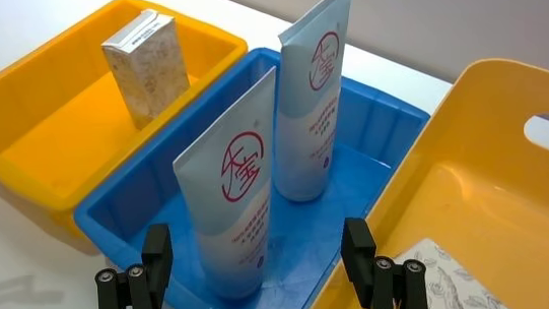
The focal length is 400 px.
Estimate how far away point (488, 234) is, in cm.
33.2
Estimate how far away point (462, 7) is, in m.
0.374
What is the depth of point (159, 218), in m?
0.345
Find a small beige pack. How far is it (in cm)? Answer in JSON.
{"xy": [151, 64], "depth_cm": 34.4}
